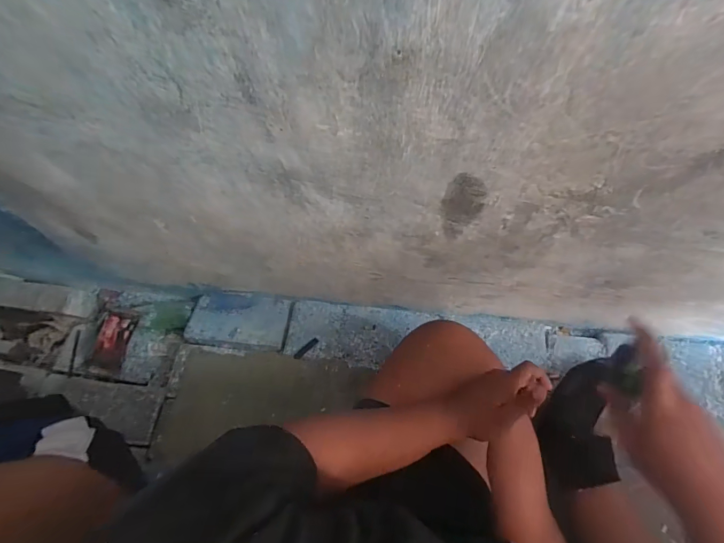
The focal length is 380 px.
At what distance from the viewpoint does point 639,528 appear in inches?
22.46

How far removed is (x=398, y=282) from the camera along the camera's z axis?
0.691 metres

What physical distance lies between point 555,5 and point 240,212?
0.451 m

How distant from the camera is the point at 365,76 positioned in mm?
322

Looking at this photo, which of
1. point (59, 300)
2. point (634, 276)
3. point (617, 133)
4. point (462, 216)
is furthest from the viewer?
point (59, 300)

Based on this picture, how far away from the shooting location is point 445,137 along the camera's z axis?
36.9 centimetres

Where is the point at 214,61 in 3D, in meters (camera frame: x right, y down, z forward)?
(-0.125, -0.180, 0.335)

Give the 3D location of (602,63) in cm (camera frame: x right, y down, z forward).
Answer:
(18.3, -15.7, 27.5)

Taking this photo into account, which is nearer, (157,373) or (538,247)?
(538,247)

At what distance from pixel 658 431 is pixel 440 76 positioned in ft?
1.233

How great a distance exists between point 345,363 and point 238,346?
230 millimetres

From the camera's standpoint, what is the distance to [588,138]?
1.103 ft

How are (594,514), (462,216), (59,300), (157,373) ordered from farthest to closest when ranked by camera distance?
(59,300) → (157,373) → (594,514) → (462,216)

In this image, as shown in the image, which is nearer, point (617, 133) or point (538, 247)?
point (617, 133)

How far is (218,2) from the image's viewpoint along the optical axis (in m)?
0.288

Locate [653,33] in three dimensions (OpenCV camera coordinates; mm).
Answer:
(203, -165, 250)

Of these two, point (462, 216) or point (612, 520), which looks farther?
point (612, 520)

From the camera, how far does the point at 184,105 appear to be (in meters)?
0.388

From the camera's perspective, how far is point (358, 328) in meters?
0.807

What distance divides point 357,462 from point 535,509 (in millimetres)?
314

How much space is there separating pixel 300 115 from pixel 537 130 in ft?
0.741

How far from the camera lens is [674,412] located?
0.331 metres

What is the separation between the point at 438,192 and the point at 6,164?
1.889 feet
